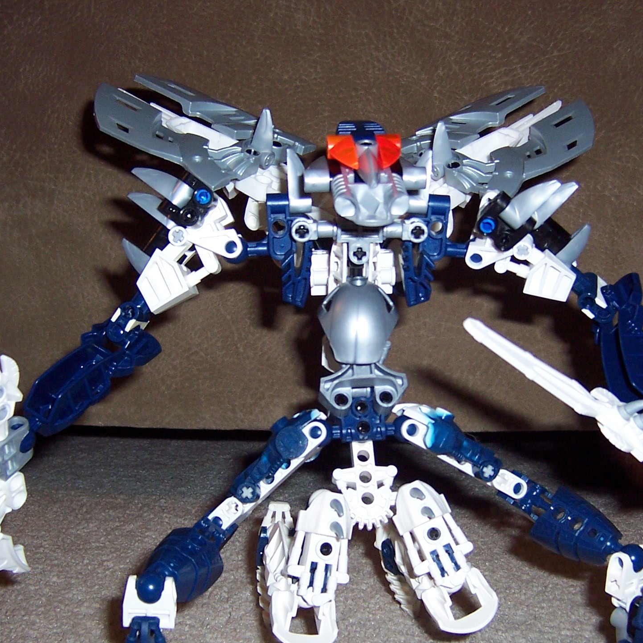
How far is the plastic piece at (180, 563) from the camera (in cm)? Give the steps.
Edge pixels: (206, 516), (153, 602)
Actual span ~ 3.3 cm
Apparent span = sqrt((206 - 153)**2 + (602 - 516)**2) = 101 px
Focal length ~ 980 px
Depth = focal length * actual span / apparent span = 980 * 3.3 / 101 = 32.0 cm
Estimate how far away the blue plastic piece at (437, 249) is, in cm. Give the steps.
Edge pixels: (448, 196), (408, 305)
Actual span ~ 4.1 cm
Apparent span = sqrt((448 - 408)**2 + (305 - 196)**2) = 116 px
Depth = focal length * actual span / apparent span = 980 * 4.1 / 116 = 34.6 cm
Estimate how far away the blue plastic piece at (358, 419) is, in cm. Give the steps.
Edge pixels: (330, 424), (393, 424)
Actual span ~ 2.3 cm
Apparent span = 393 - 330 = 63 px
Depth = focal length * actual span / apparent span = 980 * 2.3 / 63 = 35.8 cm
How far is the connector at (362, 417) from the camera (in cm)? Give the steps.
Edge pixels: (330, 424), (393, 424)
Actual span ~ 2.3 cm
Apparent span = 393 - 330 = 63 px
Depth = focal length * actual span / apparent span = 980 * 2.3 / 63 = 35.8 cm
